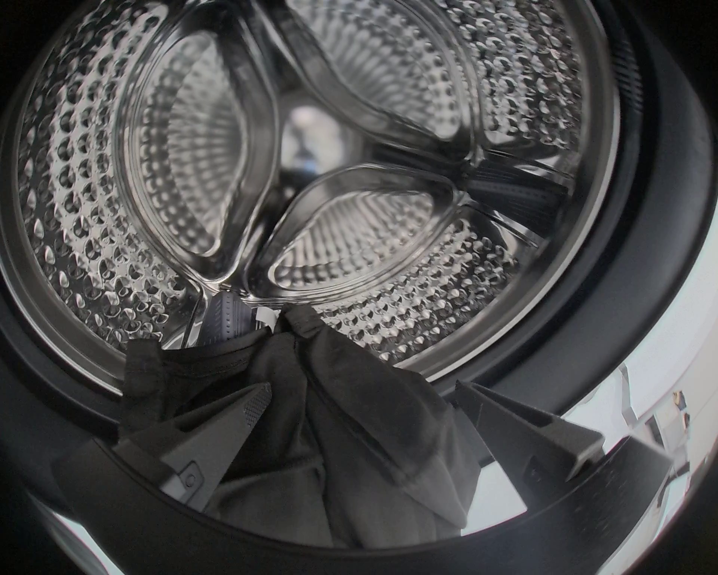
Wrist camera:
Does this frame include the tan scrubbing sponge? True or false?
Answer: false
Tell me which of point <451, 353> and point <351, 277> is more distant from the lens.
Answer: Probably point <351, 277>.
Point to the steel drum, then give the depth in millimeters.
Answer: <337, 186>, 219 mm
